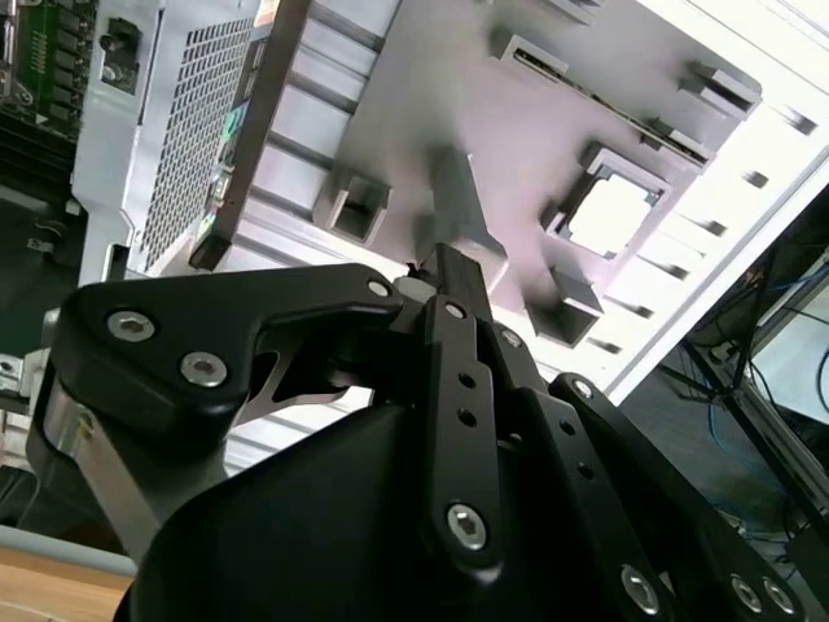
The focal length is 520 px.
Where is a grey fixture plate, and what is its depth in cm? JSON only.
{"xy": [438, 91], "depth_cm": 30.9}
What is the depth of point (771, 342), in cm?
127.6
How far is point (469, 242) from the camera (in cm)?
21.0
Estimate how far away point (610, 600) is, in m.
0.063
